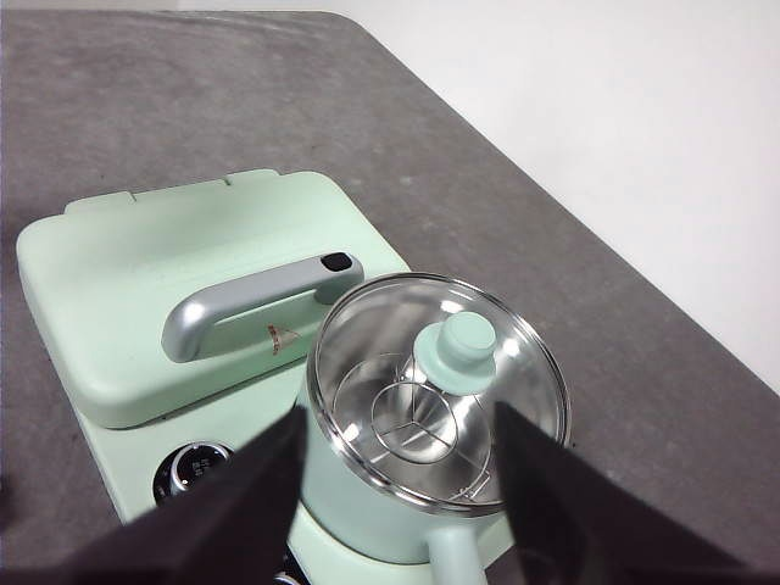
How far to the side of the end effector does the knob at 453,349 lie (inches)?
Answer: right 1.1 in
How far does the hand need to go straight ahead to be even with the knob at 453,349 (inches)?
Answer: 5.9 in
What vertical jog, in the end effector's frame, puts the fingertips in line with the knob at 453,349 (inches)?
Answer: down 2.3 in
